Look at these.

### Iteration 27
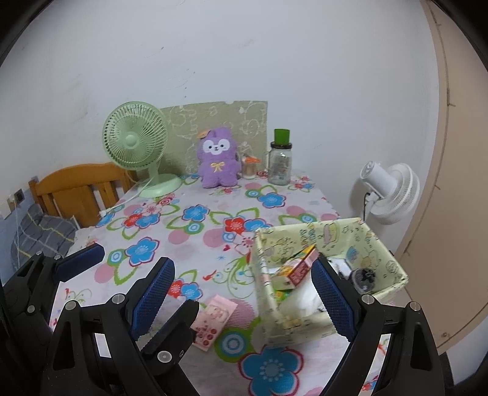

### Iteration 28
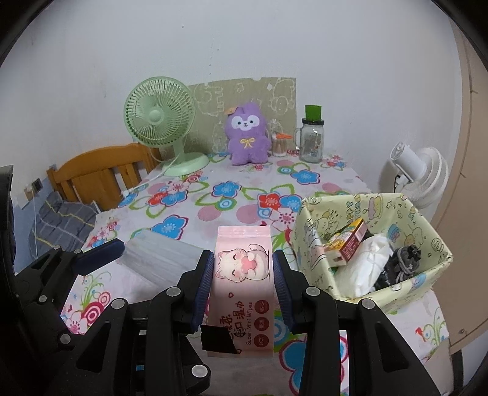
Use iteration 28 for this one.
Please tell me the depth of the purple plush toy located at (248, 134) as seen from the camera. approximately 0.553 metres
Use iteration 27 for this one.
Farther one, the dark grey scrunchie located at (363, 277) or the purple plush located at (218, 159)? the purple plush
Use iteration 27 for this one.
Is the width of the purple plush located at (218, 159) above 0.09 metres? yep
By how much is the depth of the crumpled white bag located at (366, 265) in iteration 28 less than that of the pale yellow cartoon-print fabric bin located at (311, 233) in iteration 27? 0.126 metres
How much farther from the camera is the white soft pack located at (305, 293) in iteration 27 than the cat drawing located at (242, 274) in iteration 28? 0.081 metres
